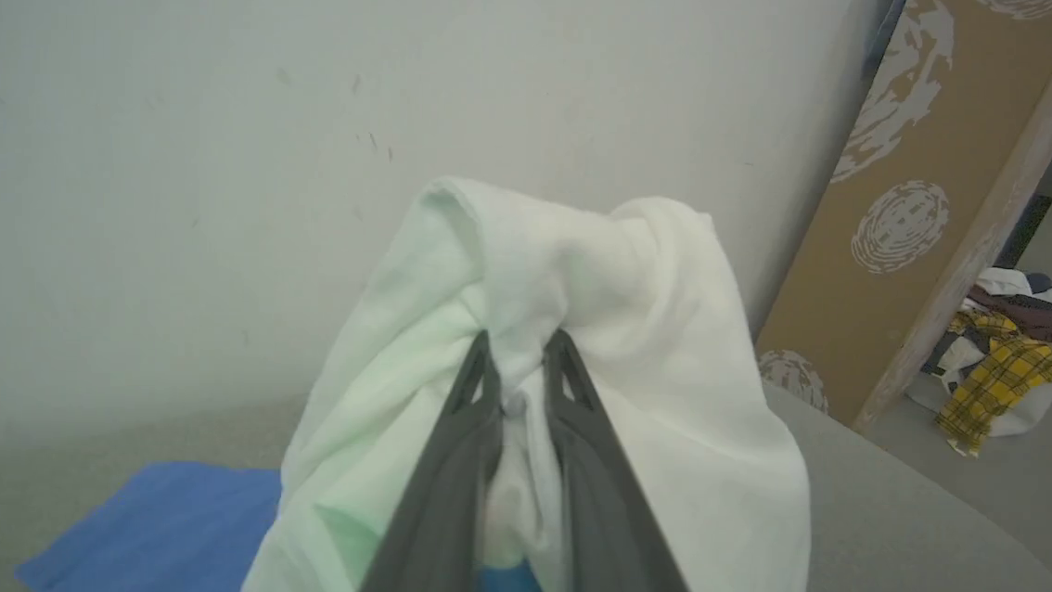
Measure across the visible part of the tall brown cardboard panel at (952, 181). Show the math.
Real size ~ 35.1 cm
Endpoints: (847, 138), (1023, 211)
Size in the image = sqrt((1023 - 847)**2 + (211 - 138)**2) = 191 px
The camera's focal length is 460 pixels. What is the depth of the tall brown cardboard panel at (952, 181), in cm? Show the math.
Distance = focal length * real size / size in the image = 460 * 35.1 / 191 = 84.5 cm
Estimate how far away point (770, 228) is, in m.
0.96
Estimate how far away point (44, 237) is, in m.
0.35
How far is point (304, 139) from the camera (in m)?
0.42
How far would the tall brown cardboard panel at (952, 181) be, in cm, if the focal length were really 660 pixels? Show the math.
Distance = focal length * real size / size in the image = 660 * 35.1 / 191 = 121.3 cm
